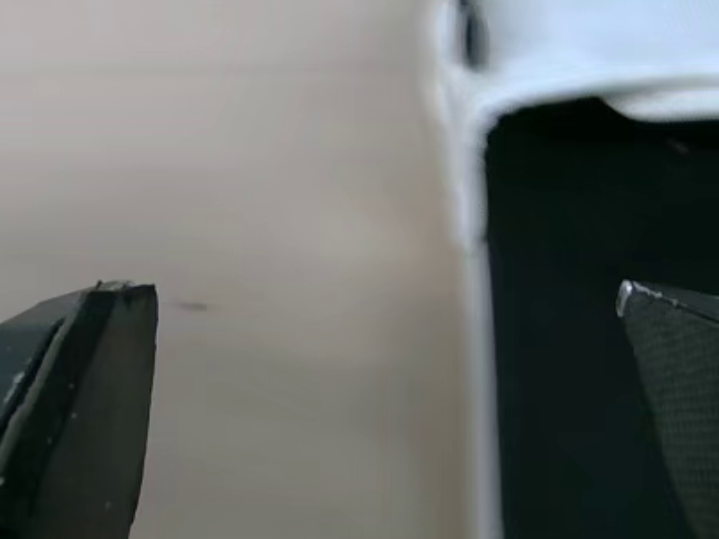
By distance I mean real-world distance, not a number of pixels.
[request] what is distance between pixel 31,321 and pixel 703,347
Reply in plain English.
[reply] Straight line: 7.7 cm.
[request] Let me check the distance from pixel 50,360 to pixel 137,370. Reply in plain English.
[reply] About 2.2 cm.
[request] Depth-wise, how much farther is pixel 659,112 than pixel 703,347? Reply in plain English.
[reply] Around 7.1 cm, I think.
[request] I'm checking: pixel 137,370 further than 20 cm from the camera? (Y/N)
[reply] N
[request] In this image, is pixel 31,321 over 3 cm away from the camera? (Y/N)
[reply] Y
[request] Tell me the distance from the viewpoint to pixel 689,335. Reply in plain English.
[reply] 8.6 cm, roughly.
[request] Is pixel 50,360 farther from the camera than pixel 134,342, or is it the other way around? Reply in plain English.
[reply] Pixel 134,342 is the more distant one.
